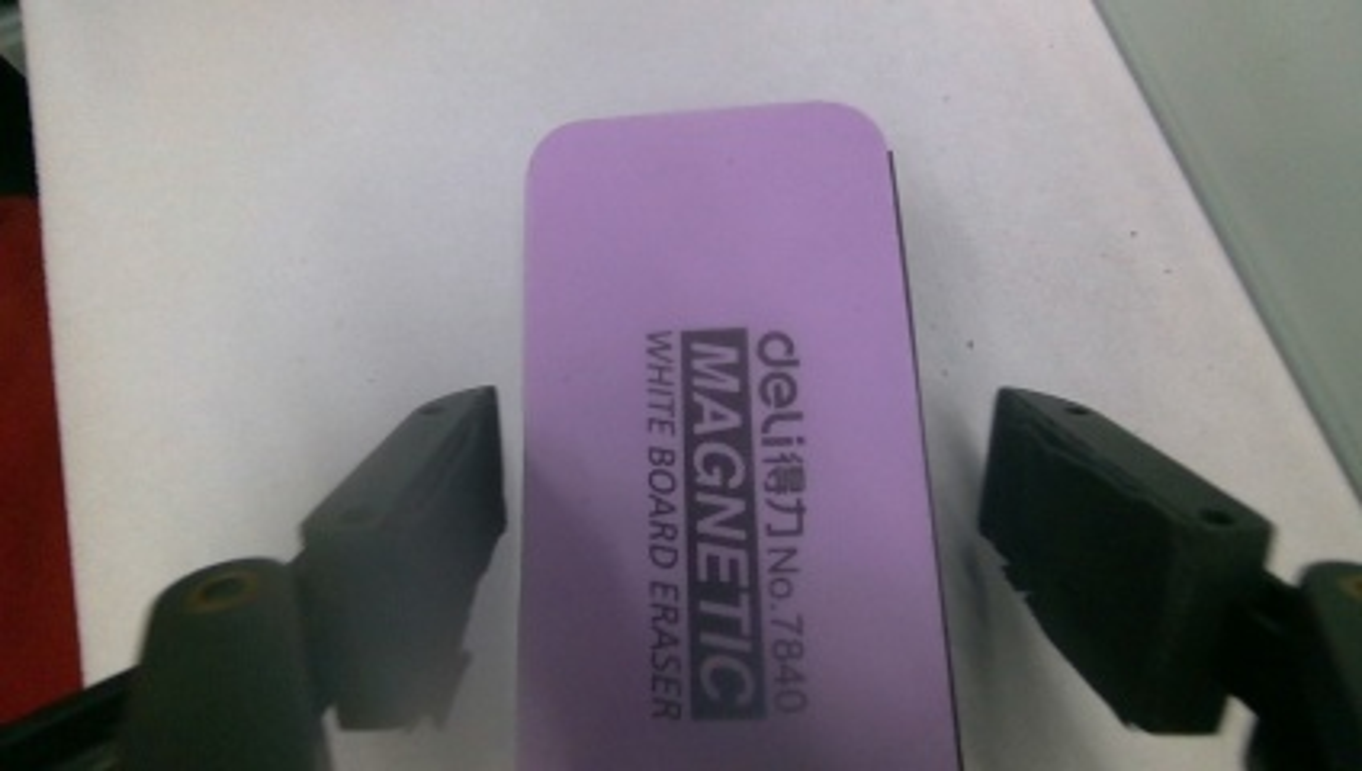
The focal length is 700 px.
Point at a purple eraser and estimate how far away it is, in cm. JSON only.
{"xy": [734, 634], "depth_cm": 8.1}
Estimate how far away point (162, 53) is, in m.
0.146
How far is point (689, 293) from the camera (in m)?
0.092
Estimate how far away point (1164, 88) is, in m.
0.120
